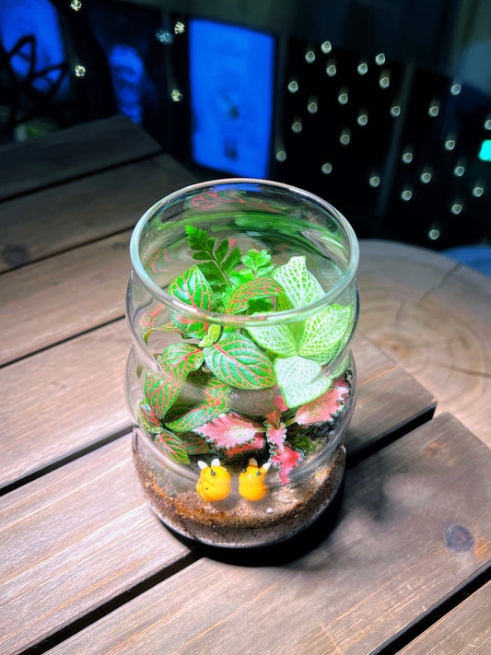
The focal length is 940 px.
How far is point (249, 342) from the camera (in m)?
0.33
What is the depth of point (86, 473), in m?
0.39
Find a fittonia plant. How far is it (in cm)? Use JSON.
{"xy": [245, 360], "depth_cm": 32.8}
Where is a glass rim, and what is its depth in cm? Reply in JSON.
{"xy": [244, 318], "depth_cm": 31.4}
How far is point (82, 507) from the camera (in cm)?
38.2
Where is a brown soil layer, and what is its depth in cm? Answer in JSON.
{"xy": [240, 510], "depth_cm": 35.7}
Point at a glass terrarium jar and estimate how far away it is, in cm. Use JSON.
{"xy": [239, 358], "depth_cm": 32.8}
